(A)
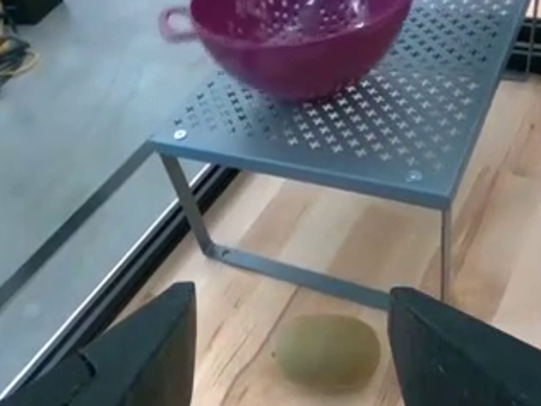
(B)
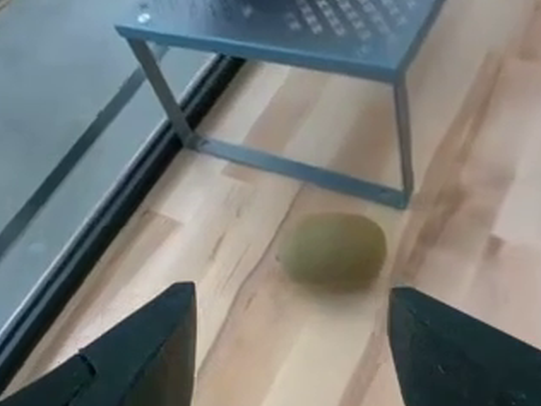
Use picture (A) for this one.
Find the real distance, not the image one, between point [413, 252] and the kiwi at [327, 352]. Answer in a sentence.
Point [413, 252] and the kiwi at [327, 352] sit about 5.3 in from each other.
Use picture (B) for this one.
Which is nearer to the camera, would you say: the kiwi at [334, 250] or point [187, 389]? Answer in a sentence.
Measured from the camera, the closer of the kiwi at [334, 250] and point [187, 389] is point [187, 389].
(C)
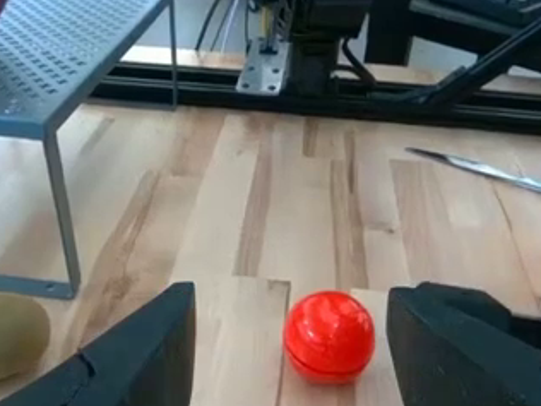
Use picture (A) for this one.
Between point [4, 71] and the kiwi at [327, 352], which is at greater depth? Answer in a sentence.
Out of point [4, 71] and the kiwi at [327, 352], the one further from the camera is point [4, 71].
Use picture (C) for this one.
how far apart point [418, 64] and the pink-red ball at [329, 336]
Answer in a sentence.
The 3D distance between point [418, 64] and the pink-red ball at [329, 336] comes to 26.7 in.
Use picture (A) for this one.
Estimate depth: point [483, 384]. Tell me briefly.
The distance between the lens and point [483, 384] is 2.9 in.
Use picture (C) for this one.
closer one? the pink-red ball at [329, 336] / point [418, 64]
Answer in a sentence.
For the pink-red ball at [329, 336] versus point [418, 64], closer to the camera is the pink-red ball at [329, 336].
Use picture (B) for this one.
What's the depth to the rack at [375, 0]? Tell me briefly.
The rack at [375, 0] sits 13.5 in from the camera.
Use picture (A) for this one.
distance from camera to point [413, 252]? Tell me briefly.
Point [413, 252] sits 18.0 in from the camera.
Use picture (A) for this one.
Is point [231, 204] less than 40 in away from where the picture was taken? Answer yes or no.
yes
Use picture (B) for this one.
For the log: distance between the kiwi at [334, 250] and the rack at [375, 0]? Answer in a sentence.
The rack at [375, 0] lies at a distance from the kiwi at [334, 250] of about 6.1 in.
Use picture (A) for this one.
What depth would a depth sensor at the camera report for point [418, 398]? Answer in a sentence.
Seen from the camera, point [418, 398] lies at a depth of 3.7 in.
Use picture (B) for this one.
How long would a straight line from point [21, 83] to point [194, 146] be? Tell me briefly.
From point [21, 83] to point [194, 146] it is 78.8 in.
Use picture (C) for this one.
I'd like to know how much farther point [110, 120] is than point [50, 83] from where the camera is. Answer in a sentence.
From the viewpoint, point [110, 120] is farther than point [50, 83] by approximately 10.1 in.
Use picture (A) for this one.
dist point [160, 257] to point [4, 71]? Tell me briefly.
The 3D distance between point [160, 257] and point [4, 71] comes to 106.6 in.
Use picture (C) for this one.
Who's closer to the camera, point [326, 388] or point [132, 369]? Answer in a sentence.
In the comparison between point [326, 388] and point [132, 369], the closer to the camera is point [132, 369].
